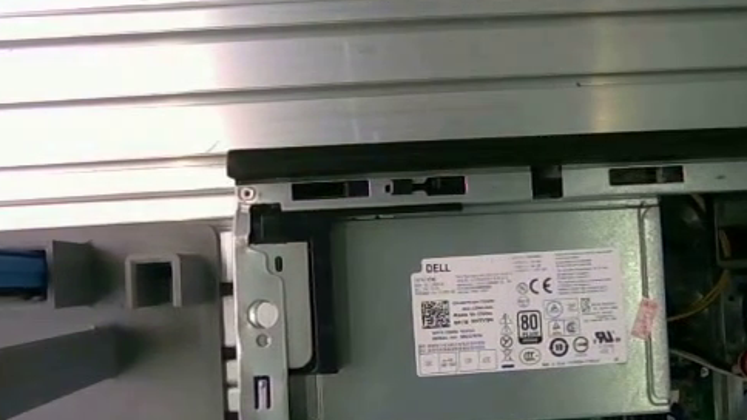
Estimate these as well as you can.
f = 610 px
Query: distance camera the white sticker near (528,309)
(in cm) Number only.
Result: 22.2
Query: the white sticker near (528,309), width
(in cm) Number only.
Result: 4.2
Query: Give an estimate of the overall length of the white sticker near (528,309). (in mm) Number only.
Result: 76
